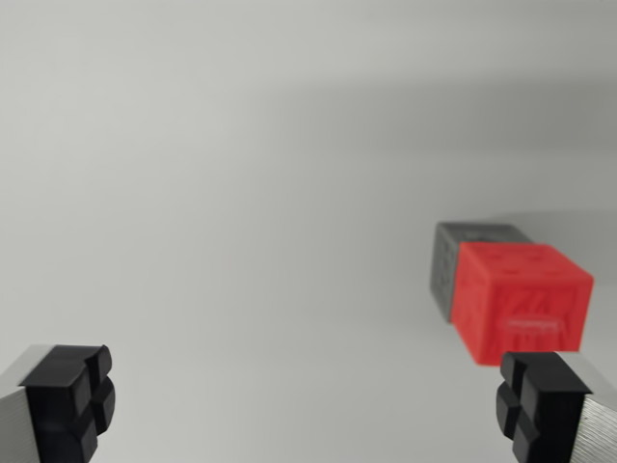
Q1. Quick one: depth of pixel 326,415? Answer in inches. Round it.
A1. I'd say 16 inches.

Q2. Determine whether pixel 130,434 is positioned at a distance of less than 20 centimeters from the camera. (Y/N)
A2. N

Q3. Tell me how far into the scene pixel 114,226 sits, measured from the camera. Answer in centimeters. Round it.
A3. About 36 centimeters from the camera.

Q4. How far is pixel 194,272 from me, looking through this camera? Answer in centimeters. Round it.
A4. The camera is 37 centimeters from pixel 194,272.

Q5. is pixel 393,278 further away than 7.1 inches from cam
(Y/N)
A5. Y

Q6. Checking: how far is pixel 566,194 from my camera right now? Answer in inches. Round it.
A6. Estimated at 14 inches.

